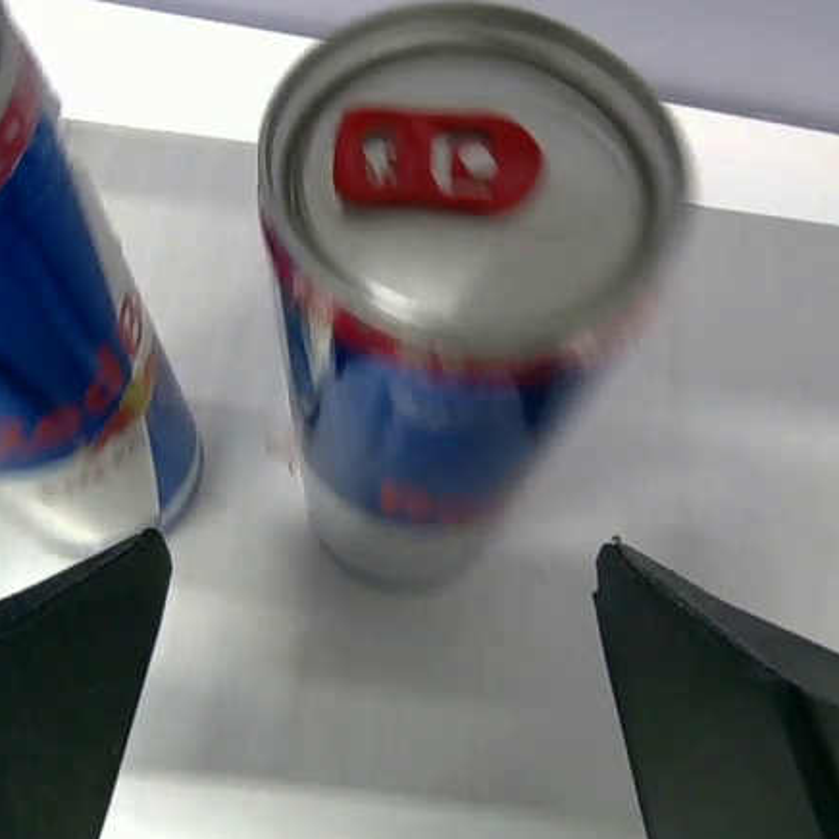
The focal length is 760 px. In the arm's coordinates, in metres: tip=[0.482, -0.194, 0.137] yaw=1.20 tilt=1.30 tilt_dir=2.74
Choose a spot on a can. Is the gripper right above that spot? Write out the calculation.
Can: at (474, 174)
Going straight down, the gripper lands at: (379, 556)
Gap right in the picture: about 0.005 m
Gap up in the picture: about 0.023 m
Picture right, in the arm's axes = (cos(yaw), sin(yaw)) = (cos(1.20), sin(1.20)) = (0.362, 0.932)
Picture up, in the arm's axes = (-sin(yaw), cos(yaw)) = (-0.932, 0.362)
Move = gap right * picture right + gap up * picture up = 0.005 * (0.362, 0.932) + 0.023 * (-0.932, 0.362) = (-0.020, 0.013) m
Goal = tip + move = (0.482, -0.194) + (-0.020, 0.013) = (0.462, -0.181) m
Distance to move = sqrt((-0.020)^2 + 0.013^2) = 0.024 m
Lined up (within 0.02 m)? 0.024 >= 0.02, so no
